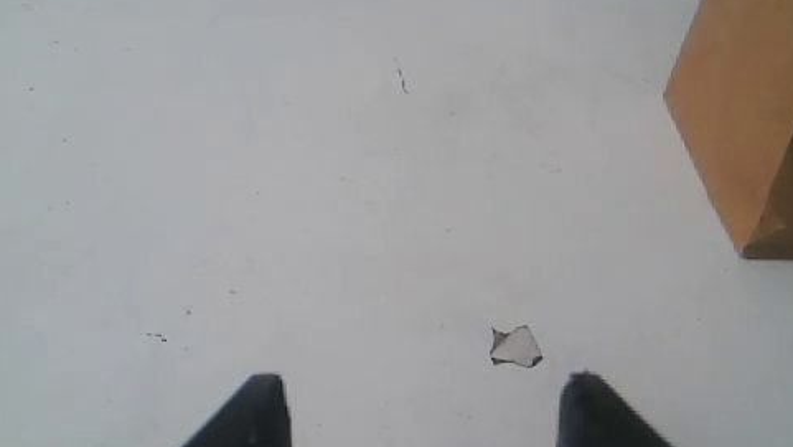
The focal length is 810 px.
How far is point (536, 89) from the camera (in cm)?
51.2
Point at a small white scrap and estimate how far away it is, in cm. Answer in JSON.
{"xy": [515, 345], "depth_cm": 34.2}
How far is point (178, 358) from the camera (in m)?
0.328
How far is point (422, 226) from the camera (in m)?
0.403
